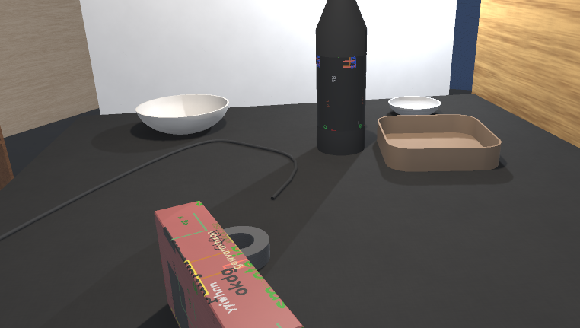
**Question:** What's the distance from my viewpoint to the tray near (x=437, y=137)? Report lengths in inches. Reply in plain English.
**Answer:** The tray near (x=437, y=137) appears at a camera distance of 32.1 inches.

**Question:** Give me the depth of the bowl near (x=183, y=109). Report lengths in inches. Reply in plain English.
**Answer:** The range from the camera to the bowl near (x=183, y=109) is 38.3 inches.

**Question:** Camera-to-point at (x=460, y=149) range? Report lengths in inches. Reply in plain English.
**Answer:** From the look of it, the point at (x=460, y=149) is 26.6 inches from the camera.

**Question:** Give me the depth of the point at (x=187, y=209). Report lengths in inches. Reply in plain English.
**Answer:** The point at (x=187, y=209) lies at roughly 15.8 inches from the camera.

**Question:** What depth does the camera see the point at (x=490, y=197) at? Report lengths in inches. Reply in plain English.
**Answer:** The point at (x=490, y=197) appears at a camera distance of 23.9 inches.

